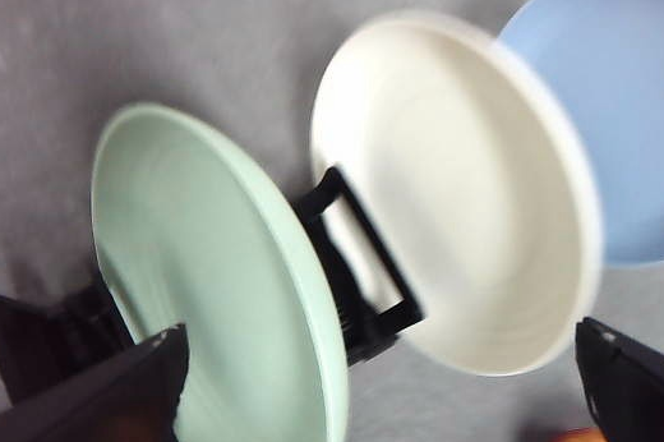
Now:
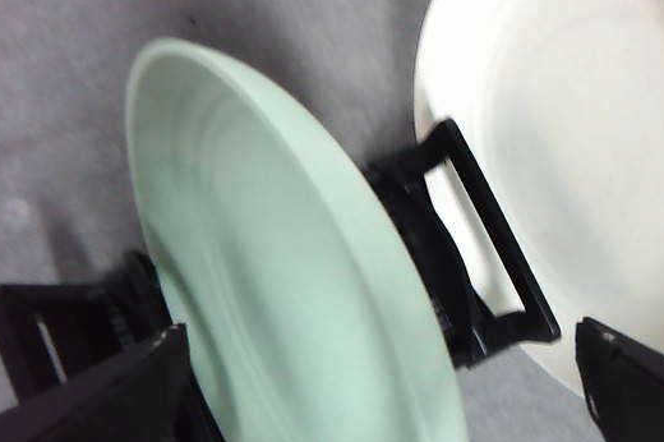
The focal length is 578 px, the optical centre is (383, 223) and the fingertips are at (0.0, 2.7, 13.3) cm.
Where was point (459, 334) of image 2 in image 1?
[355, 331]
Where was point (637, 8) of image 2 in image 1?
[451, 86]
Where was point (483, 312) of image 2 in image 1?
[373, 311]
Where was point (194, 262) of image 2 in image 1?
[139, 281]
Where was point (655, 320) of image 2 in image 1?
[487, 297]
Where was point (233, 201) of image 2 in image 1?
[175, 224]
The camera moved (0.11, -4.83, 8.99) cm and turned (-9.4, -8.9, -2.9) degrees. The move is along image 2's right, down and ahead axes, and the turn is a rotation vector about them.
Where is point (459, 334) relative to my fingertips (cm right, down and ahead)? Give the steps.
Match in image 1: (355, 331)
Lens distortion: small
Without the rotation = (355, 331) rotated by (9.4, 8.9, 2.9) degrees = (442, 236)
Parallax in y = 236 - 334 = -98 px
Pixels from centre = 236 - 223 = 13 px
Depth = (focal length * move down - pixels from centre * move ahead) / parallax = (578 * (-4.83) - 13 * 8.99) / (-98) = (-2791.74 - 116.87) / (-98) = -2908.61 / (-98) = 29.7 cm
Right of the camera = (x - centre x) * depth / focal length = (459 - 383) * 29.7 / 578 = 3.9 cm
Down from the camera = (y - centre y) * depth / focal length = (334 - 223) * 29.7 / 578 = 5.7 cm
Offset = (right, down, depth) - fingertips = (3.9, 5.7, 29.7) - (0.0, 2.7, 13.3) = (3.9, 3.0, 16.4) cm
Is that point where the fingertips would close? no
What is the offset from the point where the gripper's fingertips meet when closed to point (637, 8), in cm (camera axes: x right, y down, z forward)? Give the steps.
Match in image 1: (451, 86)
Lens distortion: small
Without the rotation = (451, 86) rotated by (9.4, 8.9, 2.9) degrees = (561, -19)
Parallax in x = 561 - 637 = -76 px
Pixels from centre = 561 - 383 = 178 px
Depth = (focal length * move right - pixels from centre * move ahead) / parallax = (578 * 0.11 - 178 * 8.99) / (-76) = (63.58 - 1600.22) / (-76) = -1536.64 / (-76) = 20.2 cm
Right of the camera = (x - centre x) * depth / focal length = (637 - 383) * 20.2 / 578 = 8.9 cm
Down from the camera = (y - centre y) * depth / focal length = (8 - 223) * 20.2 / 578 = -7.5 cm
Offset = (right, down, depth) - fingertips = (8.9, -7.5, 20.2) - (0.0, 2.7, 13.3) = (8.9, -10.2, 6.9) cm
Is that point where the fingertips would close? no
